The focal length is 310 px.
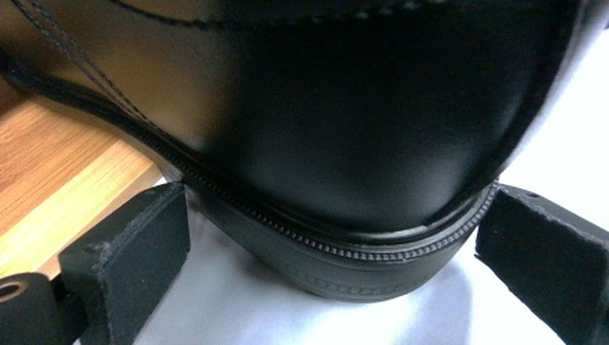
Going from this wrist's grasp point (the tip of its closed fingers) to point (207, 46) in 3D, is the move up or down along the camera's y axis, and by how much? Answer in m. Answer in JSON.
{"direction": "up", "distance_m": 0.028}

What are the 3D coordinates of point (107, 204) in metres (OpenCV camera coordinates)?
(-0.069, 0.011, 0.109)

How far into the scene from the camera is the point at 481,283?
0.104m

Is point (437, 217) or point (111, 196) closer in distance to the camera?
point (437, 217)

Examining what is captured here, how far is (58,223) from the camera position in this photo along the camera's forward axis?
0.104 m

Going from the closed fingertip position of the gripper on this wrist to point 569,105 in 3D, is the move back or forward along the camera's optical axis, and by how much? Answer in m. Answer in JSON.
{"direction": "forward", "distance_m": 0.029}

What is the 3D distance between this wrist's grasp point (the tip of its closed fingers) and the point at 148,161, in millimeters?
70

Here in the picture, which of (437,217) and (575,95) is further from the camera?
(575,95)

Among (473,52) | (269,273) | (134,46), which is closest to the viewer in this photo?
(473,52)

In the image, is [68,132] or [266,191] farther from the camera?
[68,132]

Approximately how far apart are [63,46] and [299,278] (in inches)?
3.35

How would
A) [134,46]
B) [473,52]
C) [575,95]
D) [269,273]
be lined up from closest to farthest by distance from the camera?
[473,52]
[134,46]
[269,273]
[575,95]

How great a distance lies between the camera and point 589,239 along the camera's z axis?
61 mm

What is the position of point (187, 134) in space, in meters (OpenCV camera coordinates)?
(-0.028, -0.009, 0.073)

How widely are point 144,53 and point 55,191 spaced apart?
0.087m

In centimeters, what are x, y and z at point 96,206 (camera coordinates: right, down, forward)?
(-7.3, 1.2, 10.8)

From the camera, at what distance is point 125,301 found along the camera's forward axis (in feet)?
0.211

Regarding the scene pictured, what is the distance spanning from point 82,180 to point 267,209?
8.3 cm

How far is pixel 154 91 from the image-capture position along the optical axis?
0.225 feet

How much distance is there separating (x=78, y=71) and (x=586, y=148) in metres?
0.189

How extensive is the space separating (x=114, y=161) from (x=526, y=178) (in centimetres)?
16.3

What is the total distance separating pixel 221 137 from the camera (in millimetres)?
66

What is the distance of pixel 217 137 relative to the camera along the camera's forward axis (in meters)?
0.067

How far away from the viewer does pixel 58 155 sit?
12.4 cm

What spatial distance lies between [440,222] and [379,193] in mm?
20

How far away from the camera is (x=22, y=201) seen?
113 mm

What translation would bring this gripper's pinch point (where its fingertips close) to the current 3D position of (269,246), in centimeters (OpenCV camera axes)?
(-1.9, 1.1, -3.4)
